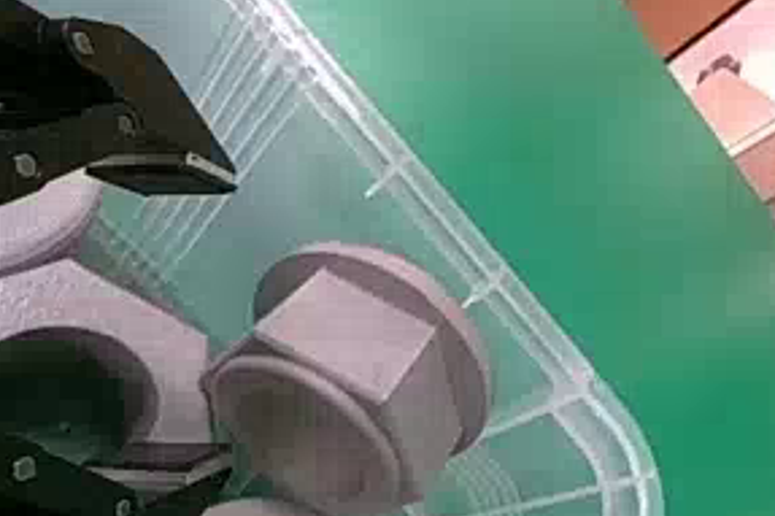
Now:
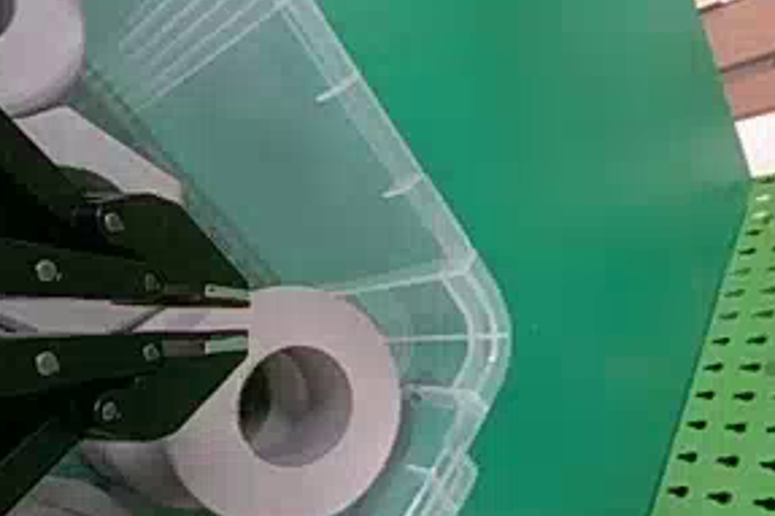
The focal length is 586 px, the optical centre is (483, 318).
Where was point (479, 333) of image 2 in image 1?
[614, 480]
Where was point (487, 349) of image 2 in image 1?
[631, 501]
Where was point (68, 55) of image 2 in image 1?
[80, 202]
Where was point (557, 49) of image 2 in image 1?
[603, 190]
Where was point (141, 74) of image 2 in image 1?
[167, 229]
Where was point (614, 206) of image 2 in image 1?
[699, 337]
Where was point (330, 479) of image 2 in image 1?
out of view
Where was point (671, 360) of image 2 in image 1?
out of view
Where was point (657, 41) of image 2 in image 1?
[695, 176]
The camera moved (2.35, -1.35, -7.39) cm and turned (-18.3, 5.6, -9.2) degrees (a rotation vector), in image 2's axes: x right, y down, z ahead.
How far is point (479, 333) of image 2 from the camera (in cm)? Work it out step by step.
Same point in image 1: (614, 480)
Lens distortion: small
With the camera's turn undone = (614, 480) rotated by (18.3, -5.6, 9.2) degrees = (540, 302)
Disparity in x = 540 - 479 = 61 px
Pixels from centre = 540 - 483 = 57 px
Depth = (focal length * move right - pixels from centre * move ahead) / disparity = (586 * 2.35 - 57 * (-7.39)) / 61 = (1377.1 - (-421.23)) / 61 = 1798.33 / 61 = 29.5 cm
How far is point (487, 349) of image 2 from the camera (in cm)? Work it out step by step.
Same point in image 1: (631, 501)
Lens distortion: small
With the camera's turn undone = (631, 501) rotated by (18.3, -5.6, 9.2) degrees = (551, 323)
Disparity in x = 551 - 487 = 64 px
Pixels from centre = 551 - 483 = 68 px
Depth = (focal length * move right - pixels from centre * move ahead) / disparity = (586 * 2.35 - 68 * (-7.39)) / 64 = (1377.1 - (-502.52)) / 64 = 1879.62 / 64 = 29.4 cm
